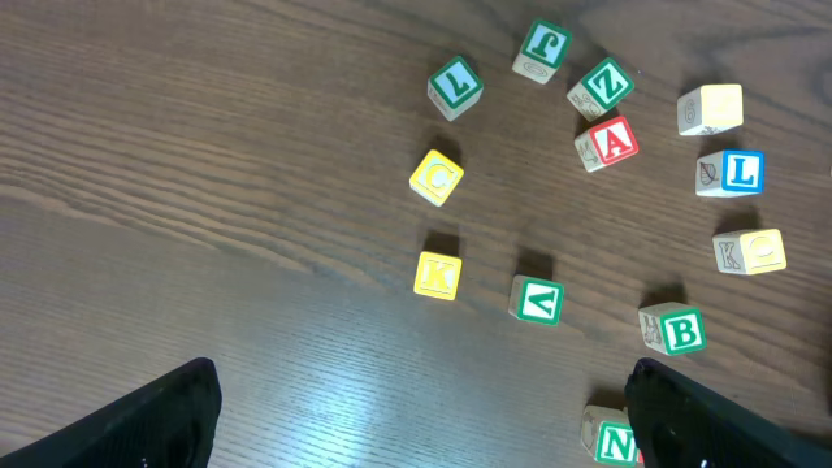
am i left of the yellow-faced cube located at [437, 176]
Yes

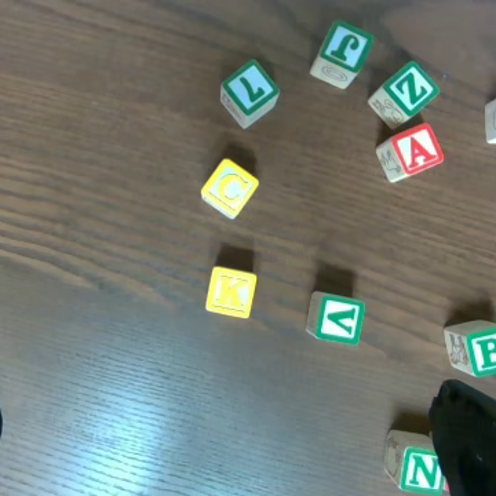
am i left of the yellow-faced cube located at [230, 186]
Yes

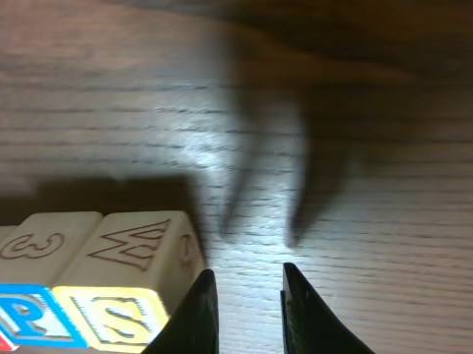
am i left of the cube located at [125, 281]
No

